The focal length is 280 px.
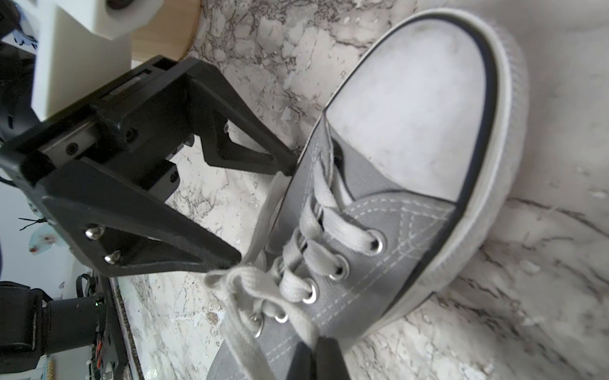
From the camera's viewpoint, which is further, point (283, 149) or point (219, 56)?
point (219, 56)

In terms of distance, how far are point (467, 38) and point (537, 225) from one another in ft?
0.22

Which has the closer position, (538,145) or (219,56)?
(538,145)

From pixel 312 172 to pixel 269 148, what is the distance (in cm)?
4.1

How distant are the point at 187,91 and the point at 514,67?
14.8 centimetres

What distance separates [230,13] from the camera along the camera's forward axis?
274 mm

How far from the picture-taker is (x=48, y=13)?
0.320 ft

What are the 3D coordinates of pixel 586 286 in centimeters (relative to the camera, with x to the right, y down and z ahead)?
(9.4, 3.0, 9.2)

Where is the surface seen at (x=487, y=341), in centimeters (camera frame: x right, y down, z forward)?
(7.2, 5.5, 10.8)

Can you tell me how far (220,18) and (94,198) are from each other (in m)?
0.24

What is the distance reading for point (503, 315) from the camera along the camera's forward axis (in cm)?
10.6

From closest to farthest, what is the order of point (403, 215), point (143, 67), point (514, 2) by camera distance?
point (403, 215)
point (514, 2)
point (143, 67)

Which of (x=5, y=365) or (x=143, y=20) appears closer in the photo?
(x=143, y=20)

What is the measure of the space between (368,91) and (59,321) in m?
0.48

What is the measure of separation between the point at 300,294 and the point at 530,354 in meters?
0.09

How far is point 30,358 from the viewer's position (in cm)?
33.6

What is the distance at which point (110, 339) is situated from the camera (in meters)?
0.38

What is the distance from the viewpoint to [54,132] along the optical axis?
12.5 cm

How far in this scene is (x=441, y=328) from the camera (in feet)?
0.39

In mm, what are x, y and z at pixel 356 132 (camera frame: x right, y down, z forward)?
(20, -20, 108)

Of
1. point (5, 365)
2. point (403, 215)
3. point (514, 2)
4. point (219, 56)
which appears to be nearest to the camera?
point (403, 215)

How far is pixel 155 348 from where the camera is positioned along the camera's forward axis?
0.31 m

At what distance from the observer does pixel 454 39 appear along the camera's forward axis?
3.54 inches
